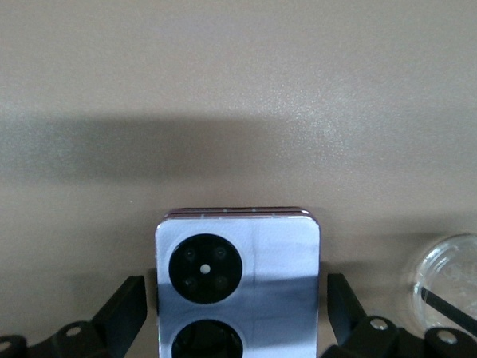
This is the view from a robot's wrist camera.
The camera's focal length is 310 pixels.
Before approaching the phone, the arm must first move 0.1 inches to the right and 0.7 inches up.
